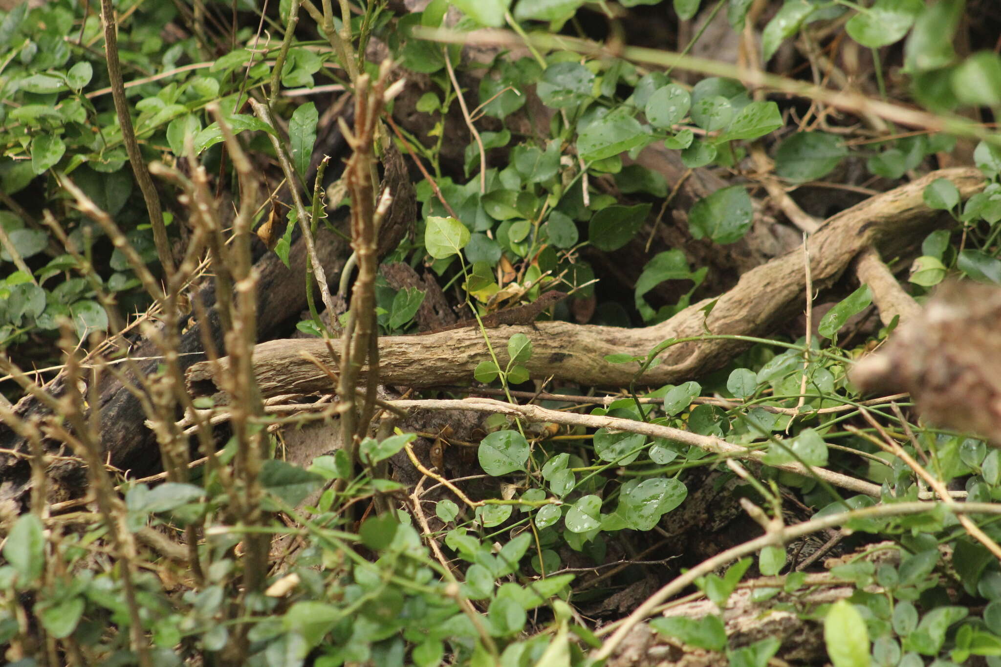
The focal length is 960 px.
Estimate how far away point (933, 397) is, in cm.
30.7
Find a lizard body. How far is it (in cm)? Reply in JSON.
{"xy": [508, 315], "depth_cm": 52.3}
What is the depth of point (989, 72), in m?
0.285
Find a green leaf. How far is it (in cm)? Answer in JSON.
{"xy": [234, 126], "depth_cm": 49.0}
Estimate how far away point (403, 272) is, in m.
0.578
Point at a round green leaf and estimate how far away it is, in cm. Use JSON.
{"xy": [650, 501], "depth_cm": 44.8}
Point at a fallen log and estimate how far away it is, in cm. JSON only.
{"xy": [596, 342], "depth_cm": 53.4}
